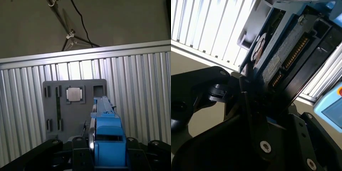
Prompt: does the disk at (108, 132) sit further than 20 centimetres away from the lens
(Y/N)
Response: N

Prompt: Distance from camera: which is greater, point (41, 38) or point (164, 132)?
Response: point (41, 38)

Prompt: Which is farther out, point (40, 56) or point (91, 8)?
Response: point (91, 8)

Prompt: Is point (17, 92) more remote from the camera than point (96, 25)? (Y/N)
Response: N

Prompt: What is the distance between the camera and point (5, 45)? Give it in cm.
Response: 126.7

